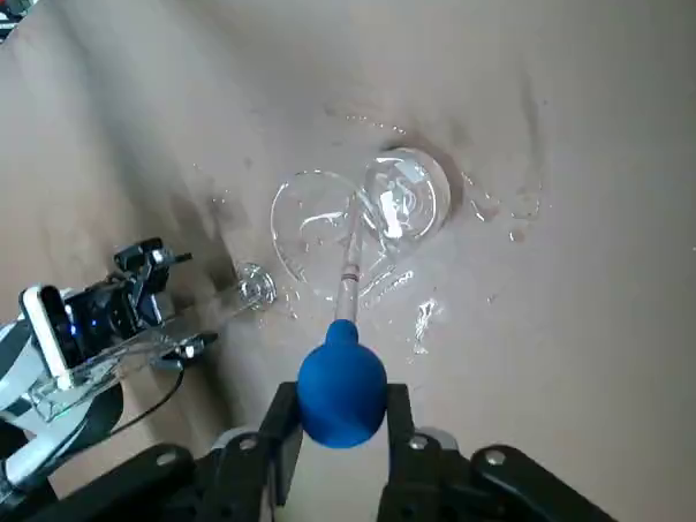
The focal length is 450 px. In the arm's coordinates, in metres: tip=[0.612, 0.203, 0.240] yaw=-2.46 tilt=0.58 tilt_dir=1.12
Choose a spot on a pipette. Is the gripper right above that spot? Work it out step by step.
Pipette: pixel (340, 384)
Where the gripper would land: (345, 403)
Error right in the image ≈ 0.008 m
Error up in the image ≈ 0.019 m
Image right, in the arm's axes = (cos(yaw), sin(yaw)) = (cos(-2.46), sin(-2.46)) = (-0.777, -0.630)
Image up, in the arm's axes = (-sin(yaw), cos(yaw)) = (0.630, -0.777)
Move = error right · image right + error up · image up = 0.008 · (-0.777, -0.630) + 0.019 · (0.630, -0.777) = (0.006, -0.020) m
Target = tip + move = (0.612, 0.203) + (0.006, -0.020) = (0.618, 0.183) m
Length of the move = √(0.006² + (-0.020)²) = 0.021 m
Lined up (within 0.02 m)? 0.021 ≥ 0.02, so no
